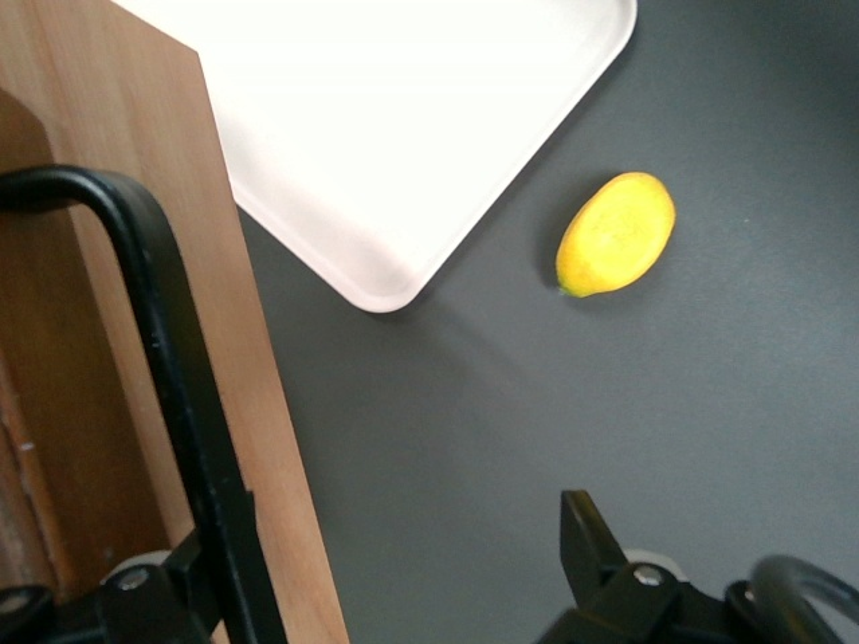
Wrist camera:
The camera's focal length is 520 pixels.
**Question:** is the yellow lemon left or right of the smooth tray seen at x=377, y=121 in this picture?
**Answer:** right

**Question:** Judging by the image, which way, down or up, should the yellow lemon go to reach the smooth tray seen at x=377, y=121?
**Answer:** up

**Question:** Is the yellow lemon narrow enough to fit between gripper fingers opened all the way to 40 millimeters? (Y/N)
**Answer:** N

